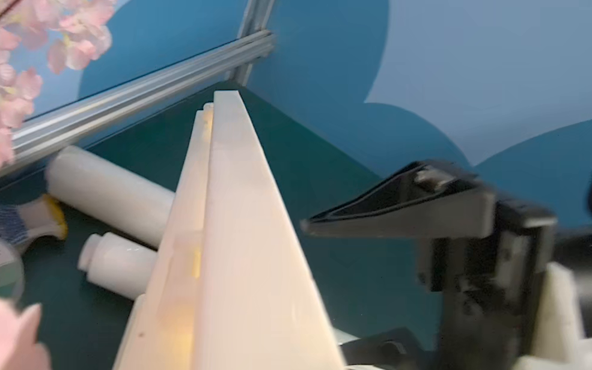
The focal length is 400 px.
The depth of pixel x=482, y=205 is 19 centimeters.
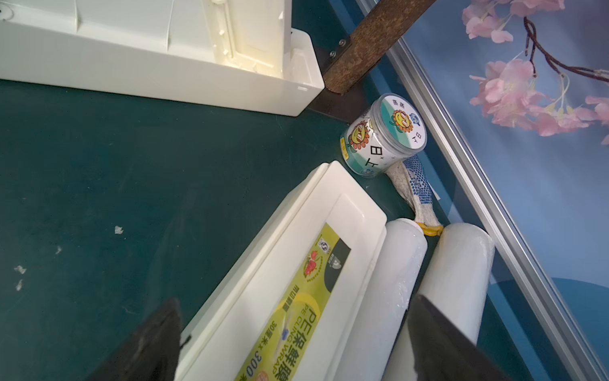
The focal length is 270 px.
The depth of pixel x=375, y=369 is 25 centimeters.
